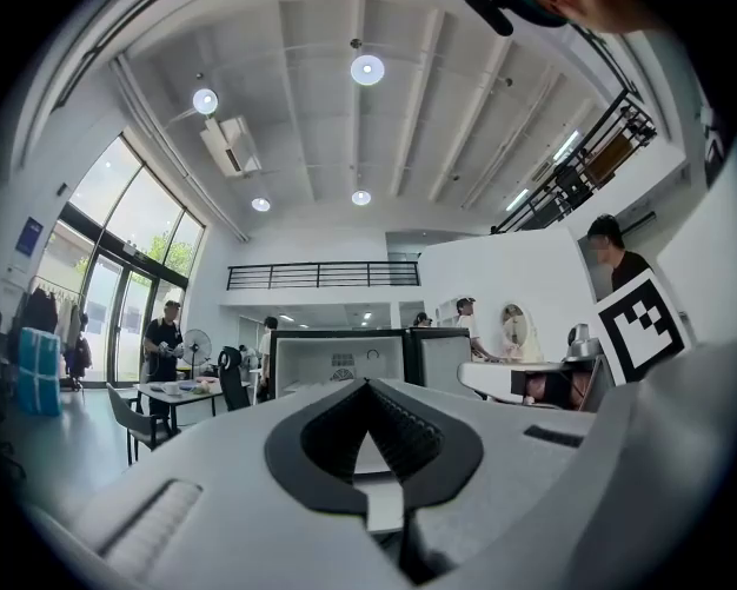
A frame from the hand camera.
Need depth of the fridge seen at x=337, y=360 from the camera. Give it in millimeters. 661 millimeters
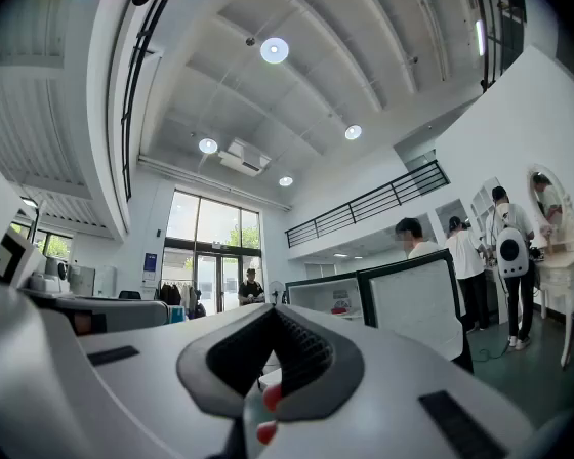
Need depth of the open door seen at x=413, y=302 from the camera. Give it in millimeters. 418 millimeters
